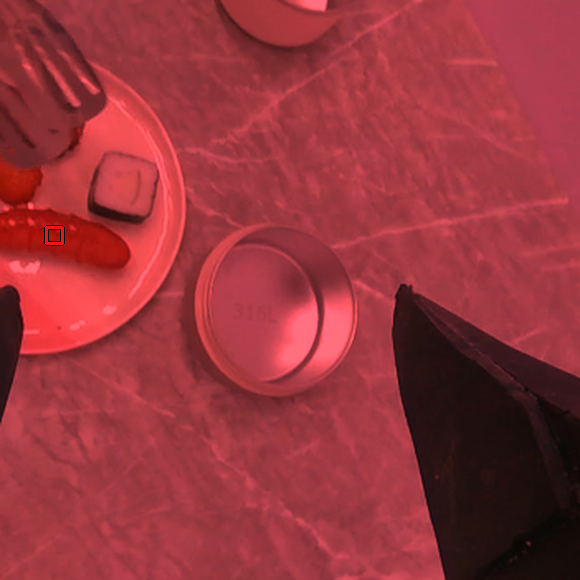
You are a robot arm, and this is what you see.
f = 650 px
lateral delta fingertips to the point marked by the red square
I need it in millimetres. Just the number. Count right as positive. -103
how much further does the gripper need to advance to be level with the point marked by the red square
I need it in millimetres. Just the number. 174
